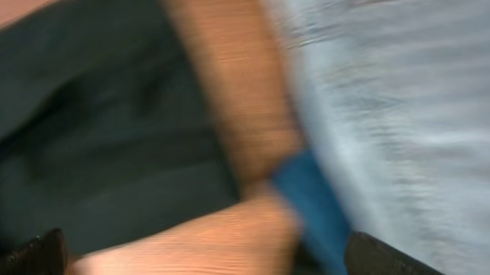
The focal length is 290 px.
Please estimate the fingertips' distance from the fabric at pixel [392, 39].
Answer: 19.2 cm
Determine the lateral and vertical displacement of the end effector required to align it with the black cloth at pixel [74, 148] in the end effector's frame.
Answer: left by 13.3 cm / down by 5.3 cm
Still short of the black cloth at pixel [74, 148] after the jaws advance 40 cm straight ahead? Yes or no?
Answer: no
